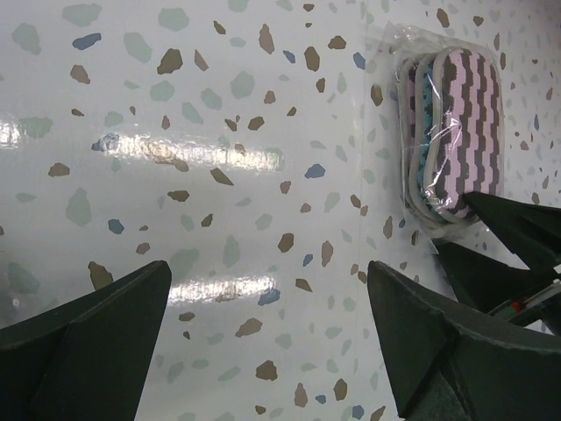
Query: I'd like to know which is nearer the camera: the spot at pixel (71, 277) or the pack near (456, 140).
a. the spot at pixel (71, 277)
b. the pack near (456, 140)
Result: a. the spot at pixel (71, 277)
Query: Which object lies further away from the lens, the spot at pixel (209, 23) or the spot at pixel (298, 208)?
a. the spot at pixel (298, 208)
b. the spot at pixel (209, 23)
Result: a. the spot at pixel (298, 208)
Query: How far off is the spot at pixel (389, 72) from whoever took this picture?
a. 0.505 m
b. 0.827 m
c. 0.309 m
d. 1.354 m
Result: c. 0.309 m
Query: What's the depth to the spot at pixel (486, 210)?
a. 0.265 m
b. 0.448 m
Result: a. 0.265 m
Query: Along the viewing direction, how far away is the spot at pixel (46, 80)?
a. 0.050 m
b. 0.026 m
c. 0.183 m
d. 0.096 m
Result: c. 0.183 m
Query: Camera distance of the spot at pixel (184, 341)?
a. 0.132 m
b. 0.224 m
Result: b. 0.224 m
